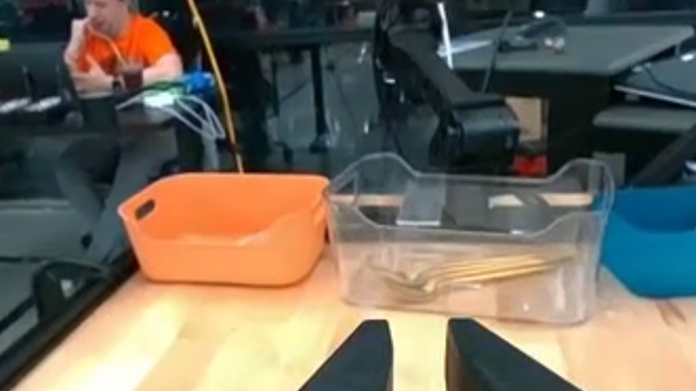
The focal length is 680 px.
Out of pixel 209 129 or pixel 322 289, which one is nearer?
pixel 322 289

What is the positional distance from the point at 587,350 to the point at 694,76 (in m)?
0.785

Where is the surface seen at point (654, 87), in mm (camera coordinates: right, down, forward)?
(488, -171, 1086)

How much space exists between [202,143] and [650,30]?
149.1 cm

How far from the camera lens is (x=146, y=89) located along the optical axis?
240.6cm

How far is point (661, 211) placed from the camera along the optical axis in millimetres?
710

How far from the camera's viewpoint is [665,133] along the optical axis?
1006mm

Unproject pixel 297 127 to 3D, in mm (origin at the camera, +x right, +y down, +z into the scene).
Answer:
(-273, -366, 3719)

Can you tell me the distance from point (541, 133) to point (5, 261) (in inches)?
107.46

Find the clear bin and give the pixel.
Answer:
(472,221)

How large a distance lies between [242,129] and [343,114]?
0.550 metres

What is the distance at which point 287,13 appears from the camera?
11.788ft

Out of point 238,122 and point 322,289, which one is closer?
point 322,289

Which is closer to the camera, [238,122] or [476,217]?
[476,217]

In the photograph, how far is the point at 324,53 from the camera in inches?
142.75

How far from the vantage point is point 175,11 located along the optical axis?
11.502 ft

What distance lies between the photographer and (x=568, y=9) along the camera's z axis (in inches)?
22.86

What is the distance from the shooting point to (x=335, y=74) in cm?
365.5
